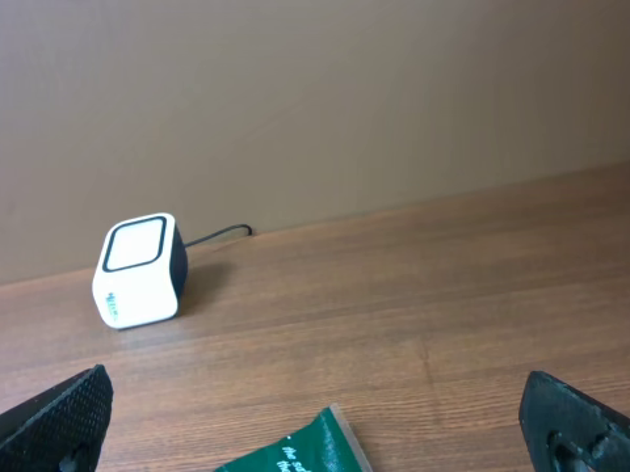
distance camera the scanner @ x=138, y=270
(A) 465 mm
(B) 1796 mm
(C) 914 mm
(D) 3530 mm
A
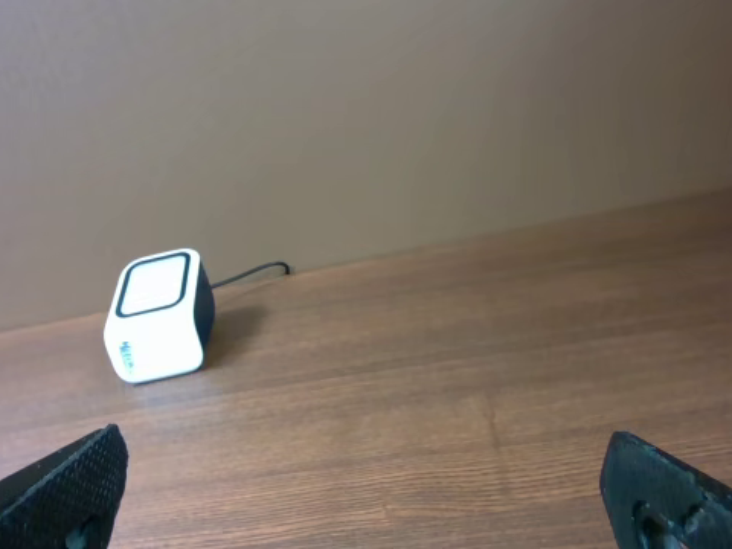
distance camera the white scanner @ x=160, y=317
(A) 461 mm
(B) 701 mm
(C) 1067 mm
A
